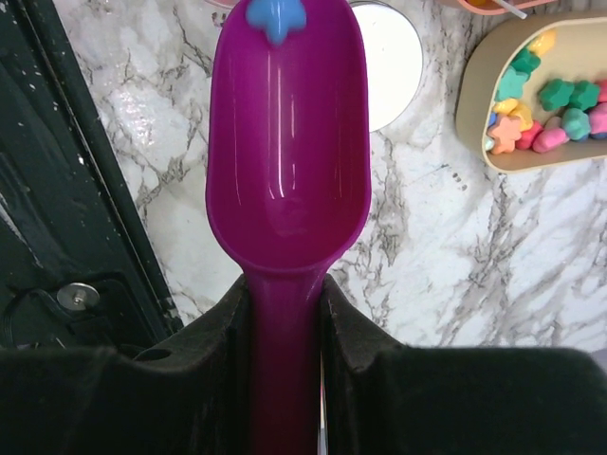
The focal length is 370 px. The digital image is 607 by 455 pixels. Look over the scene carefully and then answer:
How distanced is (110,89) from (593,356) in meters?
0.768

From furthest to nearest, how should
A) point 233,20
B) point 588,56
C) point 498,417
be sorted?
1. point 588,56
2. point 233,20
3. point 498,417

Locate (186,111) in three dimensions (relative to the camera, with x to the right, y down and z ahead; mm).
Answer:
(-78, -77, 241)

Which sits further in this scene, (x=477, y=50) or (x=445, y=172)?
(x=445, y=172)

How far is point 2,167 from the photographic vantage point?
0.235 meters

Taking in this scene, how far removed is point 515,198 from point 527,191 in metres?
0.013

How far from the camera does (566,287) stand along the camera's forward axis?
0.471 m

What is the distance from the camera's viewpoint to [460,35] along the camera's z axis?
254 mm

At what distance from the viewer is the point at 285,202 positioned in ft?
0.473

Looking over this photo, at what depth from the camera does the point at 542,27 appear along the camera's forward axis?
0.217 meters

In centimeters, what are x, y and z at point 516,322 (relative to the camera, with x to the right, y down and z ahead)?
(28.1, 12.4, 49.3)

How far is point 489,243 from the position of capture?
386 millimetres

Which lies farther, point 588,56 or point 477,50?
point 588,56

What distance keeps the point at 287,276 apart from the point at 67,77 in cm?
19.7

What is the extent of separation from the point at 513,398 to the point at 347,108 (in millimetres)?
127

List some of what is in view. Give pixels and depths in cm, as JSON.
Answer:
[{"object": "purple scoop", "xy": [285, 142], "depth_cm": 14.9}, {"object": "round silver lid", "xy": [384, 62], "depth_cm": 24.2}, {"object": "beige oval tray", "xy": [569, 59], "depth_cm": 27.6}]

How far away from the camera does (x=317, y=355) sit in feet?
0.386

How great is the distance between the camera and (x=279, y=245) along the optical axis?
0.130 meters
